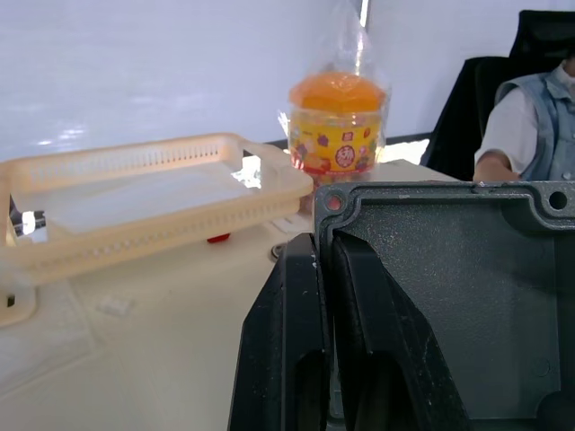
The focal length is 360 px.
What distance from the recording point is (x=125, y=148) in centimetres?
51.5

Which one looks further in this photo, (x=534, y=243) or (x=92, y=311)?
(x=92, y=311)

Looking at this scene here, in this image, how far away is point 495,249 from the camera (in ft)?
0.337

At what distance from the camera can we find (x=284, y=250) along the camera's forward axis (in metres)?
0.082

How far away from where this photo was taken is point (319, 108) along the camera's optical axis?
0.516 meters

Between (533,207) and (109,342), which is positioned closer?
(533,207)

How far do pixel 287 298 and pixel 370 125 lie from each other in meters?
0.510

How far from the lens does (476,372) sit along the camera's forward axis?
10.2 cm

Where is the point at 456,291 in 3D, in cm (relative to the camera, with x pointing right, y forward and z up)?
(5.0, 10.3, -2.3)

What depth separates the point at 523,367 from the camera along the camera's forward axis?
0.102 m

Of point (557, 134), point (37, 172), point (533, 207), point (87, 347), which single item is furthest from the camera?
point (557, 134)

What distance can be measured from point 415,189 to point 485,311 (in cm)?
4.2

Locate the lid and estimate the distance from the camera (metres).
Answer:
[449, 288], 0.103 metres

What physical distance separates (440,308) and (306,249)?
5.0 centimetres

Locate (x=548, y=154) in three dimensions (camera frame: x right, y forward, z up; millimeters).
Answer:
(681, 911, 156)

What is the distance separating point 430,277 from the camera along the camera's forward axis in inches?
4.07

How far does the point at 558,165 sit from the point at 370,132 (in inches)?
26.56

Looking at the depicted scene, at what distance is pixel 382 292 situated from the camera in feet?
0.218
